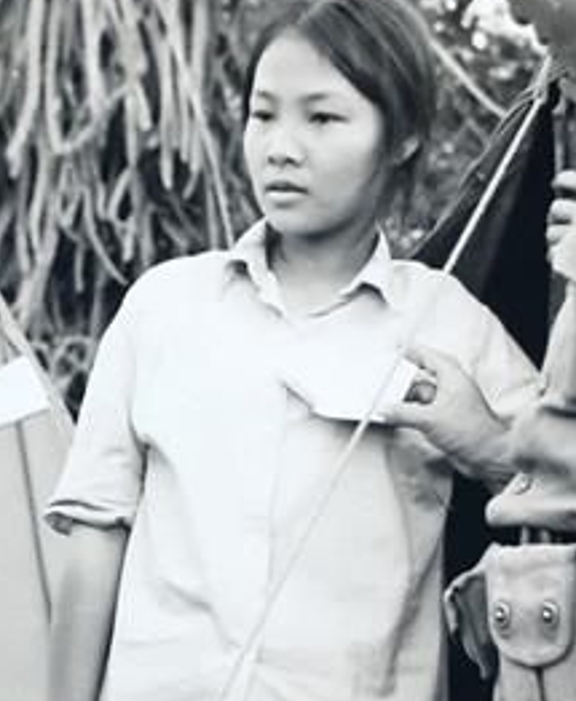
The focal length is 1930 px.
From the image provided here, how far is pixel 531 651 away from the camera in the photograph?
66.0 inches

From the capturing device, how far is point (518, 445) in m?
1.74

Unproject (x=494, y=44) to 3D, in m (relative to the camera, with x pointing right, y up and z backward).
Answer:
(0.44, 0.66, -4.29)

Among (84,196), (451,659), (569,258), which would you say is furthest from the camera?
(84,196)

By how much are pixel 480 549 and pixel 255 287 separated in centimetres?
42

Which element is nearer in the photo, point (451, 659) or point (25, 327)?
point (451, 659)

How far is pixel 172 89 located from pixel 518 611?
249cm

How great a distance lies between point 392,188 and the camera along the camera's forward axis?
229cm

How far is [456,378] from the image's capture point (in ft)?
6.91

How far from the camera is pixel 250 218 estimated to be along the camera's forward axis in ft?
13.5

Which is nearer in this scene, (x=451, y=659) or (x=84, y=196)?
(x=451, y=659)

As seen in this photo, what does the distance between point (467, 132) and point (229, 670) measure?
7.85ft

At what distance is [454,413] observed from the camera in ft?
6.79

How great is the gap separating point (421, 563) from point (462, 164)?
2.17 metres

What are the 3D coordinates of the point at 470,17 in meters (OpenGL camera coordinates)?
(0.39, 0.71, -4.25)

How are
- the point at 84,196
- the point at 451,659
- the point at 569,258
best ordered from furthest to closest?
the point at 84,196
the point at 451,659
the point at 569,258

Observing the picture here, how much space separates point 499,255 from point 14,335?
4.66 ft

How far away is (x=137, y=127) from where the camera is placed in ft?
13.0

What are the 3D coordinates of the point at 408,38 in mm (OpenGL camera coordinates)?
(136, 354, -2248)

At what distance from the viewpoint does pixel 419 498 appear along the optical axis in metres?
2.14

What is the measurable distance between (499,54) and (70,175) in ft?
3.22

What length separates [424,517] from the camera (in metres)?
2.14

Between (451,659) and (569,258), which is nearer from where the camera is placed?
(569,258)
